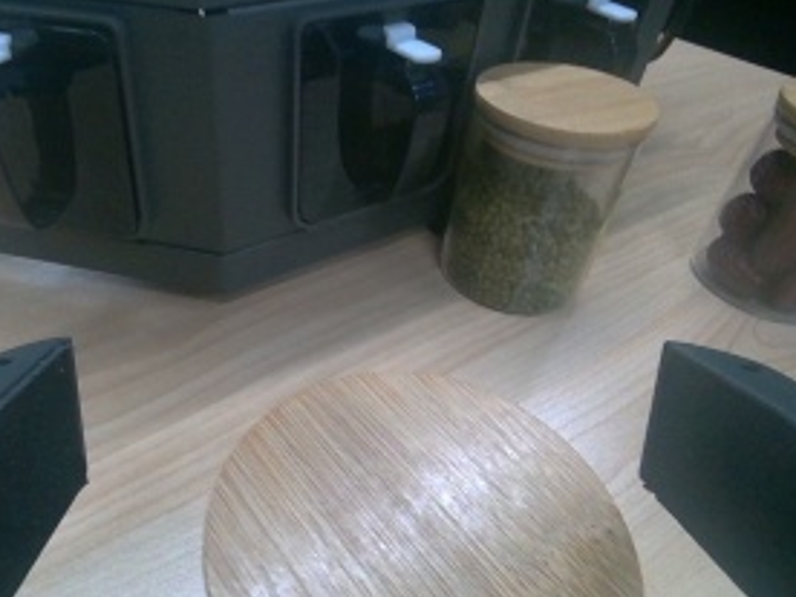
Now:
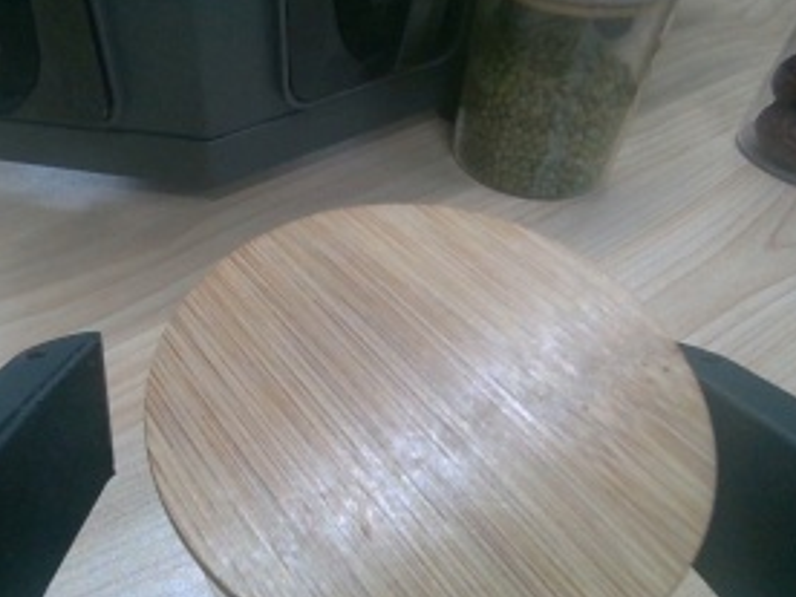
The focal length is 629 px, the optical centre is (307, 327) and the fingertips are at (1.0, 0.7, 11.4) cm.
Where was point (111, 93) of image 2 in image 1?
[139, 211]
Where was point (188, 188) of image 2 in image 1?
[202, 293]
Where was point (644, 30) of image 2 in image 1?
[607, 180]
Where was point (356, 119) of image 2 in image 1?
[354, 235]
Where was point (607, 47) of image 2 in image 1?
[576, 186]
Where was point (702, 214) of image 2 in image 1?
[660, 334]
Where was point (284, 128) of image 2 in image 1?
[290, 243]
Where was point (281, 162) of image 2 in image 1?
[285, 273]
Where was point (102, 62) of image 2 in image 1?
[135, 184]
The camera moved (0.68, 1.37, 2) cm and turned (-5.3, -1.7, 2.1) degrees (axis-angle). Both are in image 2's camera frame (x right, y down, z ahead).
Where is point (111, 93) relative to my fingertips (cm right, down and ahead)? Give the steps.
Same point in image 1: (139, 211)
Lens distortion: small
Corrected for the turn = (139, 211) rotated by (5.3, 1.7, -2.1) degrees = (150, 157)
Parallax in y = 157 - 93 = 64 px
Pixels from centre = 157 - 327 = -170 px
Depth = (focal length * move down - pixels from centre * move ahead) / parallax = (629 * 1.37 - (-170) * 2) / 64 = (861.73 - (-340)) / 64 = 1201.73 / 64 = 18.8 cm
Right of the camera = (x - centre x) * depth / focal length = (111 - 307) * 18.8 / 629 = -5.9 cm
Down from the camera = (y - centre y) * depth / focal length = (93 - 327) * 18.8 / 629 = -7.0 cm
From the fingertips = (right, down, depth) - fingertips = (-5.9, -7.0, 18.8) - (1.0, 0.7, 11.4) = (-6.9, -7.7, 7.4) cm
Between the fingers? no
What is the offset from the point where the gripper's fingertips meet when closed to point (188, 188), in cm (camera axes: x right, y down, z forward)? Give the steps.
Same point in image 1: (202, 293)
Lens distortion: small
Corrected for the turn = (202, 293) rotated by (5.3, 1.7, -2.1) degrees = (218, 238)
Parallax in y = 238 - 188 = 50 px
Pixels from centre = 238 - 327 = -89 px
Depth = (focal length * move down - pixels from centre * move ahead) / parallax = (629 * 1.37 - (-89) * 2) / 50 = (861.73 - (-178)) / 50 = 1039.73 / 50 = 20.8 cm
Right of the camera = (x - centre x) * depth / focal length = (188 - 307) * 20.8 / 629 = -3.9 cm
Down from the camera = (y - centre y) * depth / focal length = (188 - 327) * 20.8 / 629 = -4.6 cm
From the fingertips = (right, down, depth) - fingertips = (-3.9, -4.6, 20.8) - (1.0, 0.7, 11.4) = (-4.9, -5.3, 9.4) cm
Between the fingers? no
